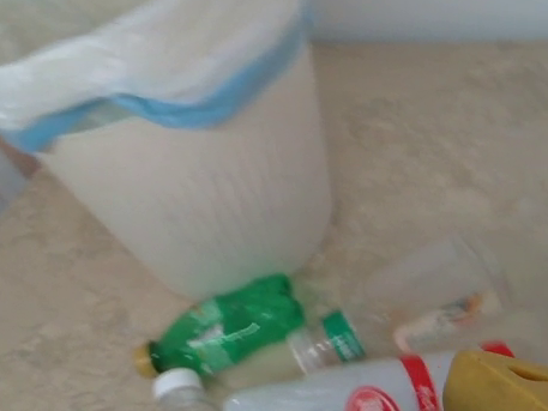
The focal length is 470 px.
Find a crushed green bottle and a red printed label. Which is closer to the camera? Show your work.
Crushed green bottle: pixel (226, 327), depth ~ 39.8 cm
Red printed label: pixel (417, 372), depth ~ 32.2 cm
Compare the depths: 32.2 < 39.8
Answer: red printed label
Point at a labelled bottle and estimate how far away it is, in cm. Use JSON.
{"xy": [343, 409], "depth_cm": 31.7}
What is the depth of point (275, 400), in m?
0.335
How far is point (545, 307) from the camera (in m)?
0.358
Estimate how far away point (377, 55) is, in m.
0.633
